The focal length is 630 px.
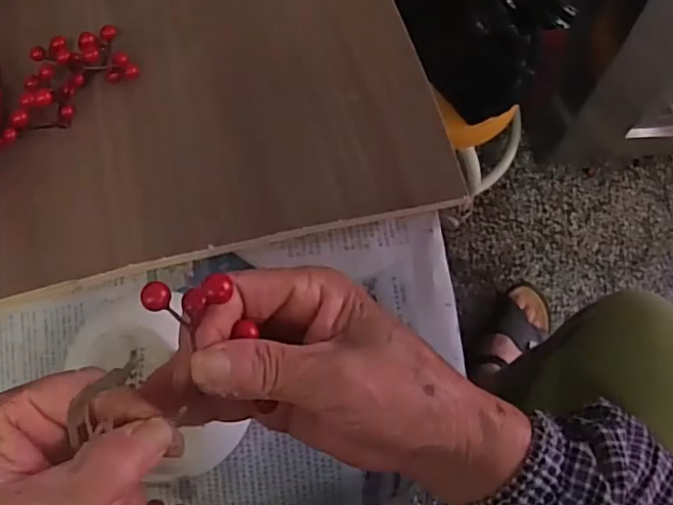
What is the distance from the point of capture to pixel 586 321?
0.41 meters

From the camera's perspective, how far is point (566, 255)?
2.990ft

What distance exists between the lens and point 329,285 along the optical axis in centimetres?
25.1

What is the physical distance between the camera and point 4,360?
14.10 inches

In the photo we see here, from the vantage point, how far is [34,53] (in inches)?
15.05

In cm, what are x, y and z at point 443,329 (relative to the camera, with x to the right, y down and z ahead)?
(6.4, 4.3, 37.0)

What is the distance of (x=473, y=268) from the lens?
0.91 meters

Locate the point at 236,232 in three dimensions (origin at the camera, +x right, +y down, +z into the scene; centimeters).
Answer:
(-5.8, -1.2, 36.7)

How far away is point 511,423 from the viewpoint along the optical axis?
0.26m

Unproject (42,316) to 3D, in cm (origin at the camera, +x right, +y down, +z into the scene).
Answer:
(-18.6, 3.7, 36.8)

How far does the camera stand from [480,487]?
0.26 m

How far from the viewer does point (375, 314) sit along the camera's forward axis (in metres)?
0.25
